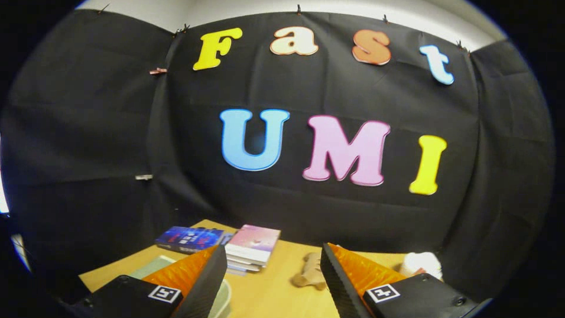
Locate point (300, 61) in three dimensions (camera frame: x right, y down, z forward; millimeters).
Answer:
(92, -566, 860)

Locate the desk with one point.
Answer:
[262, 308]

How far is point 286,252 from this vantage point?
2.378 feet

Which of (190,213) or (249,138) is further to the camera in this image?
(190,213)

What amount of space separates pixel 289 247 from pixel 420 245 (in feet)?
2.332

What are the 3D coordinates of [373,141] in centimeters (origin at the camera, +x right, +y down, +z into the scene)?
(40.1, -9.2, 79.1)

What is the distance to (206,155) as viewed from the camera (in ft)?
3.347

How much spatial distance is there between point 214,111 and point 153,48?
855 mm

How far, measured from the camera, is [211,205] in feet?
3.549

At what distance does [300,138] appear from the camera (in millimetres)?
874

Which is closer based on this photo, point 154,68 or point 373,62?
point 373,62

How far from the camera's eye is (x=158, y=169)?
1063 millimetres

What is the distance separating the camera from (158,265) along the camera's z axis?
0.348 meters

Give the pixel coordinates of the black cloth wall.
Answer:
(90, 143)

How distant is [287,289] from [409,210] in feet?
2.240

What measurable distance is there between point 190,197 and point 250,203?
0.424 m

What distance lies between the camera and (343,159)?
828 mm

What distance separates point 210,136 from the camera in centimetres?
100.8
